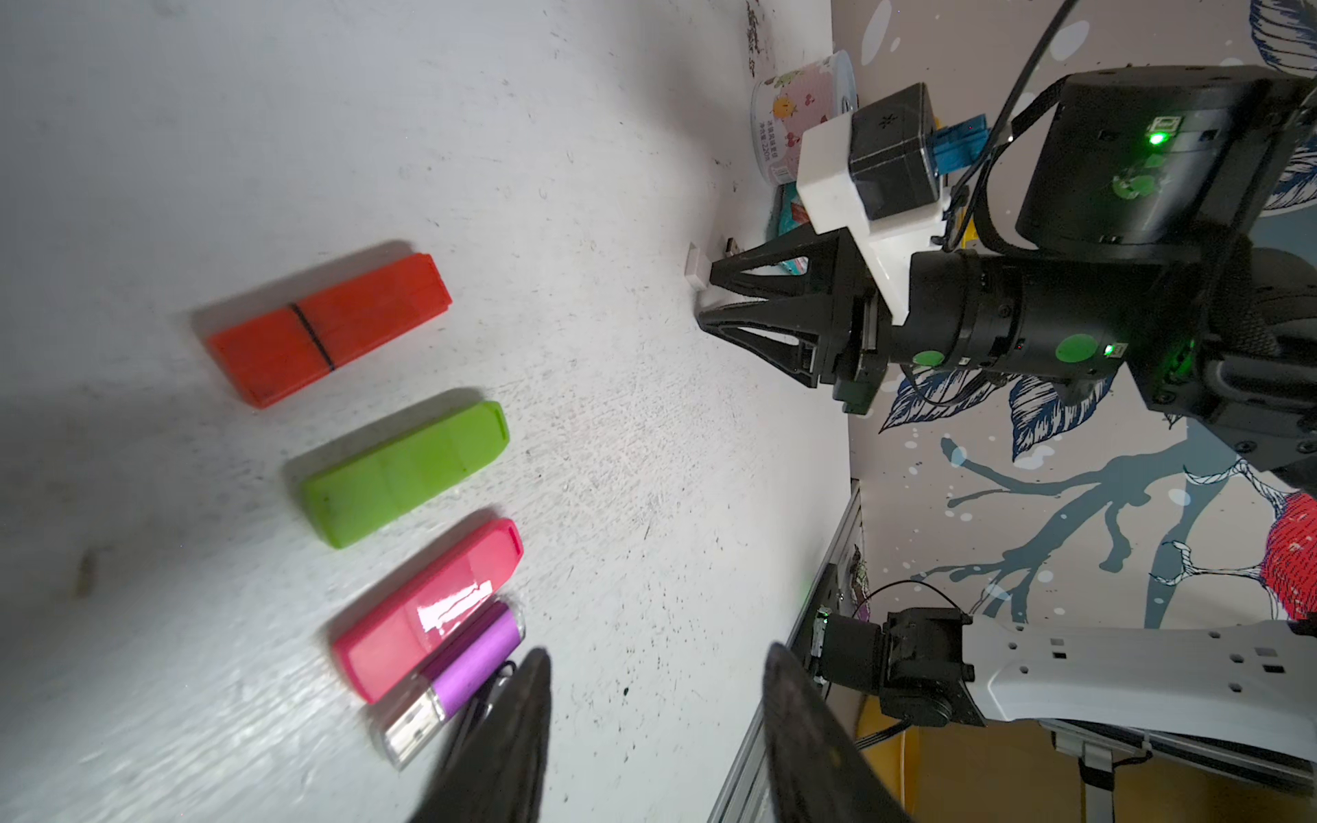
For my lab report, what is the width of the matt green drive at 405,474?

19 millimeters

Of the boxy orange drive at 329,329 and the purple drive at 474,653, which is a longer way from the camera?

The purple drive

Q: distance between the glossy pink drive at 431,610 and the purple drive at 474,653?

23 millimeters

Measure how far the matt green drive at 405,474 and the boxy orange drive at 329,329 are from each other.

40 millimeters

